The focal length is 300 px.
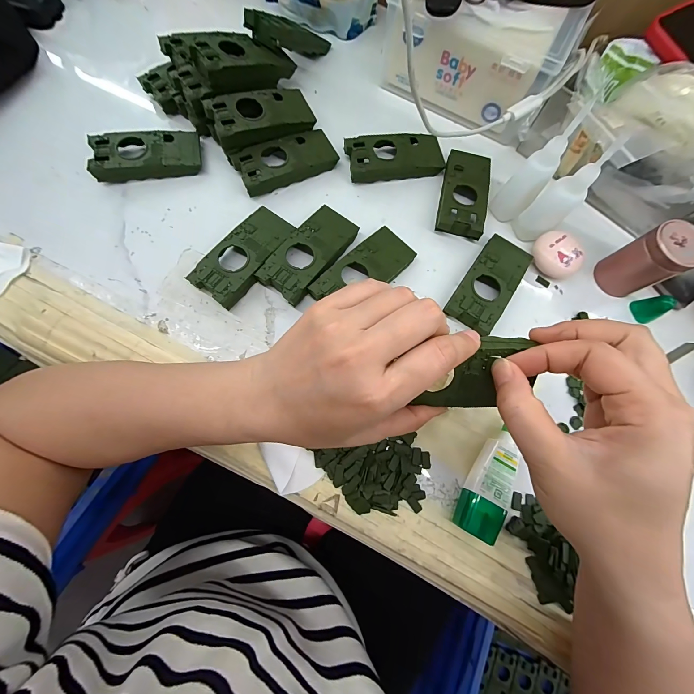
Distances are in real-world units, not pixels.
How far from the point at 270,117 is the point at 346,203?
0.11 m

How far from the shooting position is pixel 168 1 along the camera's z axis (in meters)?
0.39

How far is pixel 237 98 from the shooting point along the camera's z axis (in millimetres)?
301

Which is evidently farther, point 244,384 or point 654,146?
point 654,146

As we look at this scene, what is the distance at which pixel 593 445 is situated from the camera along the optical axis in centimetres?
14.4

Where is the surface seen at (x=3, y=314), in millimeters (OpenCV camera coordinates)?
(-305, -29, 270)

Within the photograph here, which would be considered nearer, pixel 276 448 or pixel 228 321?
pixel 276 448

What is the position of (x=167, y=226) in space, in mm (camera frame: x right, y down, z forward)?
(-180, -121, 305)

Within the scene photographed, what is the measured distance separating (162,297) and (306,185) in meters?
0.18

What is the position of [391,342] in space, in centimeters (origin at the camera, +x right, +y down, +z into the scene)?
(2.1, -0.2, 14.3)

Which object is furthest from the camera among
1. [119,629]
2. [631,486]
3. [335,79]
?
[335,79]

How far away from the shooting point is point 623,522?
0.426 feet

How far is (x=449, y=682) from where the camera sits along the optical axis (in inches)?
25.50

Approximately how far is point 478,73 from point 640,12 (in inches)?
7.11

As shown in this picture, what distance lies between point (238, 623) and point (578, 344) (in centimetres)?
29.2

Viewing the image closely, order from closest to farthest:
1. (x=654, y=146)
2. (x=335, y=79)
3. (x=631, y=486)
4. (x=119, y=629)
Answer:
(x=631, y=486) < (x=119, y=629) < (x=654, y=146) < (x=335, y=79)

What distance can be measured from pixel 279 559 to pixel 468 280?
0.35m

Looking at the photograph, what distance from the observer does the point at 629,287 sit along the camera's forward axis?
297 mm

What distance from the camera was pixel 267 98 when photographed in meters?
0.31

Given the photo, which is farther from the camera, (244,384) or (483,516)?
(483,516)

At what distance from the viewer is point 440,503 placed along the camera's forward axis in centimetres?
25.2

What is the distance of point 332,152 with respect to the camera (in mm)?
325

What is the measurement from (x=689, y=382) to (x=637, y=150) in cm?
22.3
